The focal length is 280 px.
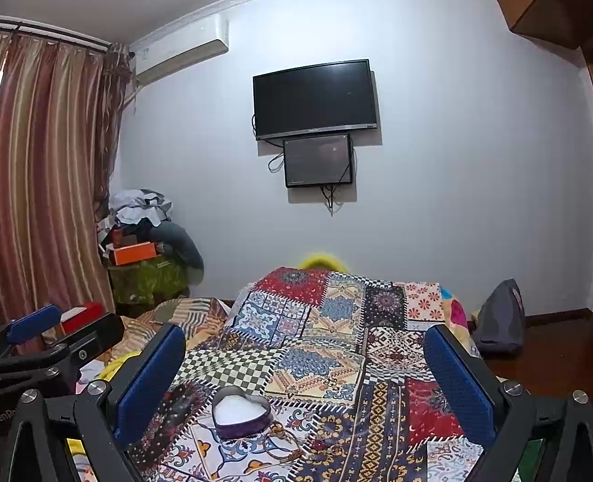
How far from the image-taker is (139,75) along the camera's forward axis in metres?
1.785

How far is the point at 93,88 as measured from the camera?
1640 mm

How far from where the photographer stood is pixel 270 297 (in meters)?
0.928

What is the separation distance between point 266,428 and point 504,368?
1.419 meters

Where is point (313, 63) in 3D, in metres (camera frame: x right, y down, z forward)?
(0.101, -1.119, 1.525)

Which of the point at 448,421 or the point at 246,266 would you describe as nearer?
the point at 448,421

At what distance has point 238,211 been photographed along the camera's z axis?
184.2cm

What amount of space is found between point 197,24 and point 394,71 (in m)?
1.443

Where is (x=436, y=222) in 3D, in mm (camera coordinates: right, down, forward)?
(817, -115, 1503)

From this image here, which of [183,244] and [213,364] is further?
[183,244]

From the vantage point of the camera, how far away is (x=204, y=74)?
5.712ft

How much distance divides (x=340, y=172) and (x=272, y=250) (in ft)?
2.181

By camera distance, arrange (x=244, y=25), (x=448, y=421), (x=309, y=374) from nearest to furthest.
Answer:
(x=448, y=421) < (x=309, y=374) < (x=244, y=25)

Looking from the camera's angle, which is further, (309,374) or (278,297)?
(278,297)

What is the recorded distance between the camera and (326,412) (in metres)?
0.403

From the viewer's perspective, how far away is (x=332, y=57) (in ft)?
4.869

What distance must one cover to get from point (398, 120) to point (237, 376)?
153.1cm

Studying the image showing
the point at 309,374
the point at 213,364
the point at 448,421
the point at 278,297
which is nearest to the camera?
the point at 448,421

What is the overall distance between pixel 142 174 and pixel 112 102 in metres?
0.735

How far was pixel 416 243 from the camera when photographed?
5.122 feet

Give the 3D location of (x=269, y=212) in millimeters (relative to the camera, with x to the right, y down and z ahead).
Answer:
(-171, -178, 1784)

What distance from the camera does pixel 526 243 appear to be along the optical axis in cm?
133.7

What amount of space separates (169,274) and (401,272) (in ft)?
4.973
